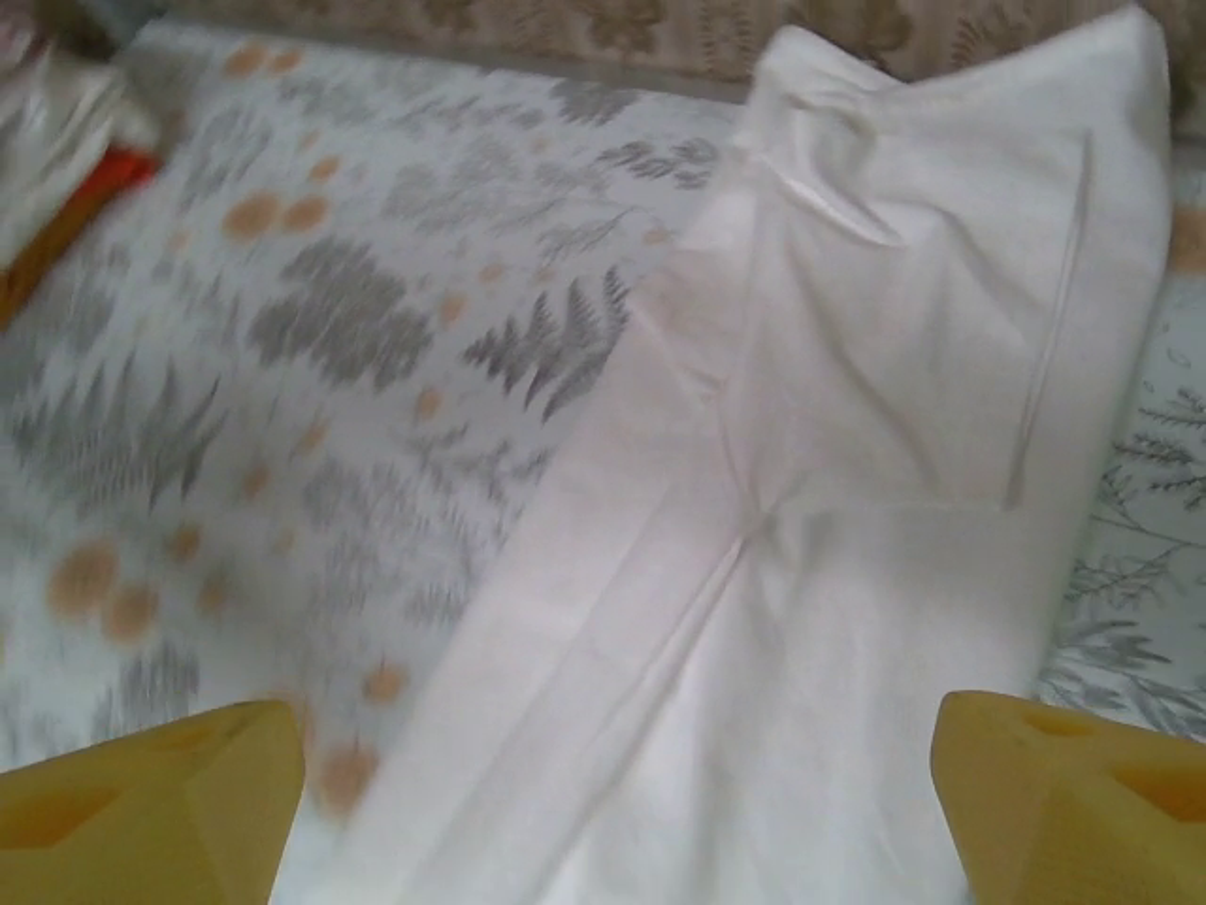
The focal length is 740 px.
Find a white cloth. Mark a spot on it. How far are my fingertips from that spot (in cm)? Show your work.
Where the fingertips would meet: at (617, 732), depth ~ 9.3 cm
White cloth: at (801, 526), depth ~ 28.9 cm
Forward = object depth - fingertip depth = 28.9 - 9.3 = 19.6 cm
Right of the fingertips ~ 7.5 cm
Down from the fingertips ~ -0.6 cm
Straight-line distance = sqrt(forward**2 + right**2 + down**2) = sqrt(19.6**2 + 7.5**2 + (-0.6)**2) = 21.0 cm
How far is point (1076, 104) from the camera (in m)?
0.327
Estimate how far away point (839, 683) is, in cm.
26.0
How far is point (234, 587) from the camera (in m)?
0.337
